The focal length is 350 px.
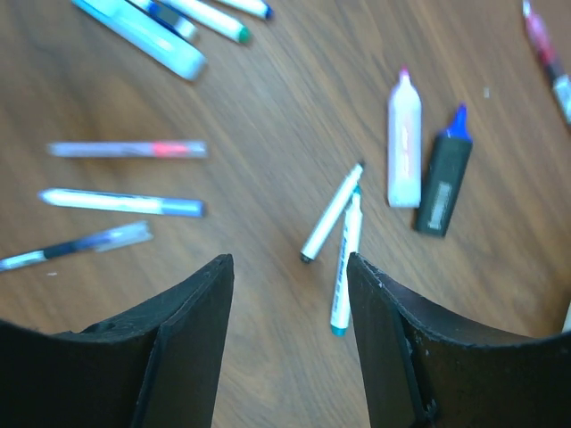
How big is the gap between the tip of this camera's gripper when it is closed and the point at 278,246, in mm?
120

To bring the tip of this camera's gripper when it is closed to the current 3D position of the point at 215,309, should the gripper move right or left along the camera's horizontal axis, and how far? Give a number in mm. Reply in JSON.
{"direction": "left", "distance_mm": 24}

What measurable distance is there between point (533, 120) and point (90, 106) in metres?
0.345

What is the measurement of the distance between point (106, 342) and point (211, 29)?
0.279 meters

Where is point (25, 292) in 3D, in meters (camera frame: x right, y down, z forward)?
(-0.211, 0.058, 0.274)

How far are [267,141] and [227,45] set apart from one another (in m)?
0.082

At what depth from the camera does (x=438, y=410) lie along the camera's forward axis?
0.205ft

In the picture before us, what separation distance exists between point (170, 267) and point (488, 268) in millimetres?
244

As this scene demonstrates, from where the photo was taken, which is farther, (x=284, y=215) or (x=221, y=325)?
(x=284, y=215)

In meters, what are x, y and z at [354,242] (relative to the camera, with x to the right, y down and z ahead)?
(0.046, 0.017, 0.260)

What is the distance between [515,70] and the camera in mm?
267

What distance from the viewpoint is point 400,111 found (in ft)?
0.839

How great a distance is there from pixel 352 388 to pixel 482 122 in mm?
227

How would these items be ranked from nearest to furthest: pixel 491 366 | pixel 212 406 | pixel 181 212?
pixel 491 366
pixel 212 406
pixel 181 212

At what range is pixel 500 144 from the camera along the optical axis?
0.875 feet

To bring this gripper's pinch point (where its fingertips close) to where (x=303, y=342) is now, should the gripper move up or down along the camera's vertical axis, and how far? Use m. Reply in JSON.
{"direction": "down", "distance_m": 0.076}

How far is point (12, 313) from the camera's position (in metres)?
0.274

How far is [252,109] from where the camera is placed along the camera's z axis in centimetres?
27.2

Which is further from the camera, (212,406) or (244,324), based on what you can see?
(244,324)

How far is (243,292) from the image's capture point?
0.884 feet

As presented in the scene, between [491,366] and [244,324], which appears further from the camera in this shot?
[244,324]

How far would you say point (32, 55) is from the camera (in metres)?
0.276

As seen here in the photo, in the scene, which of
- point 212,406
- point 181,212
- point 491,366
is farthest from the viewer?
point 181,212

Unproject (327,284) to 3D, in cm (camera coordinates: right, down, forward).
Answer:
(2.7, 5.0, 26.8)

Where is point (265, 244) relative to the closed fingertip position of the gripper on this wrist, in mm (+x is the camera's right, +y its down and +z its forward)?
(-19, 1, 120)

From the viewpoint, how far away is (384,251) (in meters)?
0.267

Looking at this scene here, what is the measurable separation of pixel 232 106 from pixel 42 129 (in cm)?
15.3
